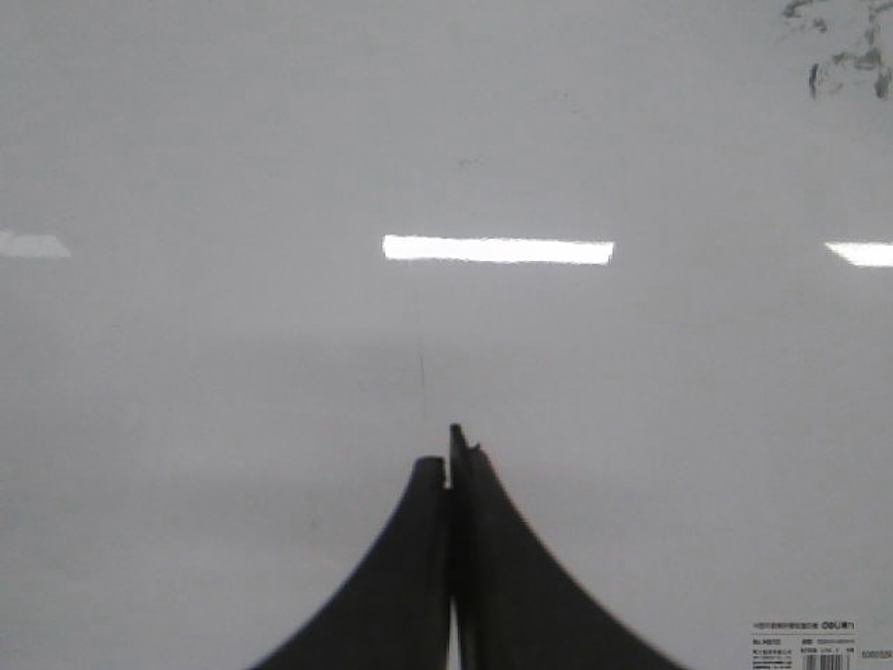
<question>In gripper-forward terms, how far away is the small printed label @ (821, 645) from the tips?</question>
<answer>0.135 m</answer>
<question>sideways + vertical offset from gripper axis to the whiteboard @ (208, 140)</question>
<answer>left by 0.111 m, then up by 0.037 m</answer>
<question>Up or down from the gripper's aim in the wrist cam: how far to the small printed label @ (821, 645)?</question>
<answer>down by 0.168 m</answer>
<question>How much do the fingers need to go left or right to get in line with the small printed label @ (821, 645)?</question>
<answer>right by 0.161 m</answer>
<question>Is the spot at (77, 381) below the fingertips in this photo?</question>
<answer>no</answer>
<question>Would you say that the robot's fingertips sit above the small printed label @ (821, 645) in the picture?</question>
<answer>yes</answer>
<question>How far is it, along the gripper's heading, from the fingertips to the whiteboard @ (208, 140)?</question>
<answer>0.224 m</answer>
